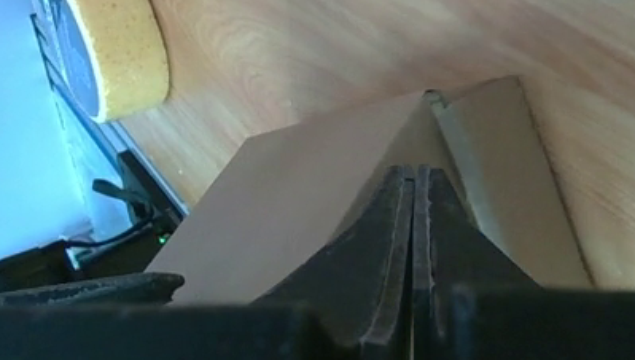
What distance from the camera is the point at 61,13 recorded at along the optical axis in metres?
0.385

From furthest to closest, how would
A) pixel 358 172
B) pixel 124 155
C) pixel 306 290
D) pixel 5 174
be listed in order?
pixel 5 174 > pixel 124 155 > pixel 358 172 > pixel 306 290

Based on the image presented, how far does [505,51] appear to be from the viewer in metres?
0.167

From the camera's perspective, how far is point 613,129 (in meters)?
0.148

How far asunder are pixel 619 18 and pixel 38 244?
81.2 cm

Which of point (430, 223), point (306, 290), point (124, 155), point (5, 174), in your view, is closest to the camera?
point (306, 290)

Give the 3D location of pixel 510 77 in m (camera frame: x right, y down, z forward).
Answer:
(0.049, -0.026, 0.167)

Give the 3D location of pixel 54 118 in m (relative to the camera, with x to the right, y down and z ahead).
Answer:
(-0.271, -0.067, 0.754)

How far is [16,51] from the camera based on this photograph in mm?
683

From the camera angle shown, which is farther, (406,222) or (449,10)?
(449,10)

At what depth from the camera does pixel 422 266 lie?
0.089 meters

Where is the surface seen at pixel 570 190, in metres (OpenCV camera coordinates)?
(0.064, 0.003, 0.168)

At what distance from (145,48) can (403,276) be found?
32.2cm

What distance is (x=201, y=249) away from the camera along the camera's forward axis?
20.0cm

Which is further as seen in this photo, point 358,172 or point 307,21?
point 307,21

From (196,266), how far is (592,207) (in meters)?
0.105

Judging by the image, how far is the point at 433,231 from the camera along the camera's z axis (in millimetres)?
101

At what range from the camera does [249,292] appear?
0.534 feet

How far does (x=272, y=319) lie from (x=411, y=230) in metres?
0.070

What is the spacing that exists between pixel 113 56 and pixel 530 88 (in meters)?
0.265

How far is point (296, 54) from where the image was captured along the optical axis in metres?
0.263

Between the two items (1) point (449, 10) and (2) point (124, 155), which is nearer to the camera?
(1) point (449, 10)

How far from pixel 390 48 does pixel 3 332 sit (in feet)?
0.600
